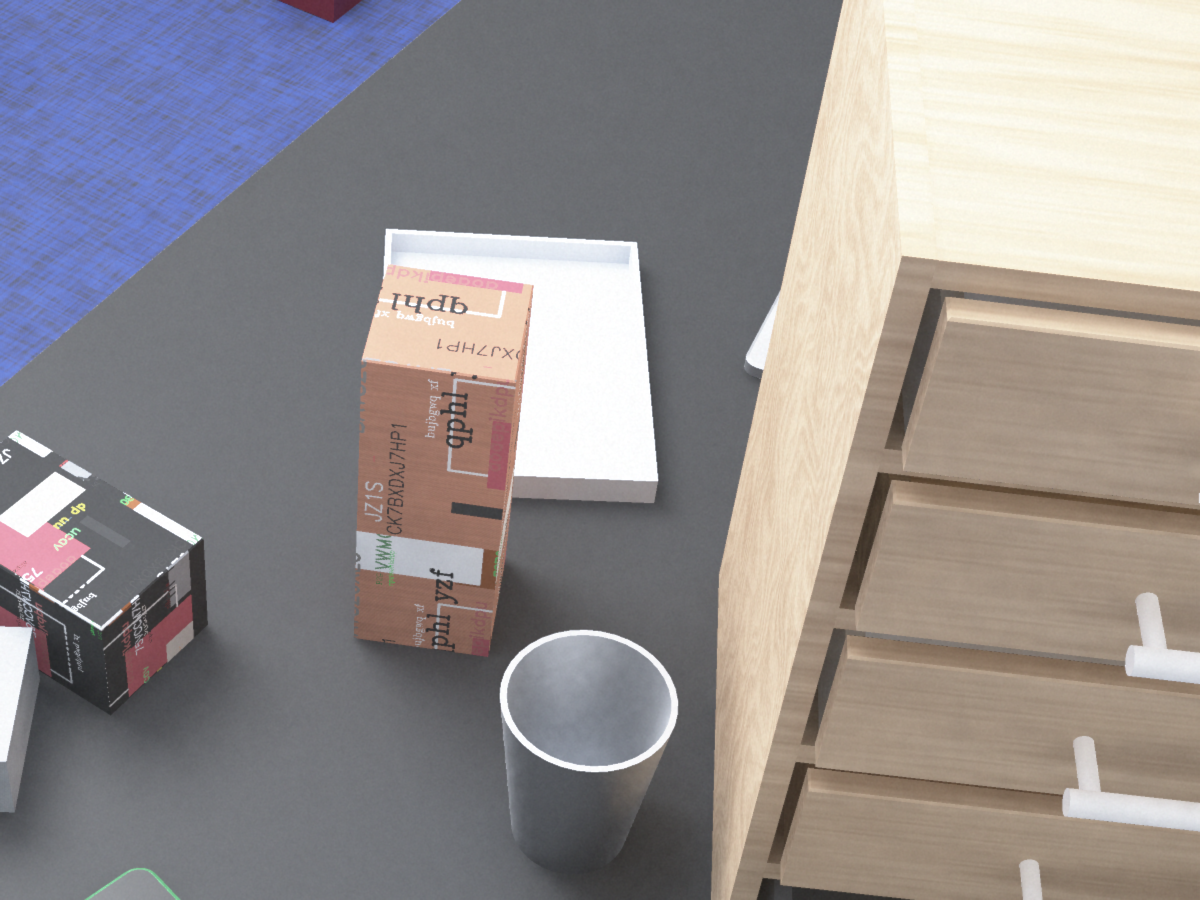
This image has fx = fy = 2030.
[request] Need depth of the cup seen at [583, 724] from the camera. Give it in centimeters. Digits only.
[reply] 100.2
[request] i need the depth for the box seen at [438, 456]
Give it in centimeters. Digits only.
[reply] 97.7
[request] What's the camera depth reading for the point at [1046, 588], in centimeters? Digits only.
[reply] 73.7
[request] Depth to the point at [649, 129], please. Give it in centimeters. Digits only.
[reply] 143.3
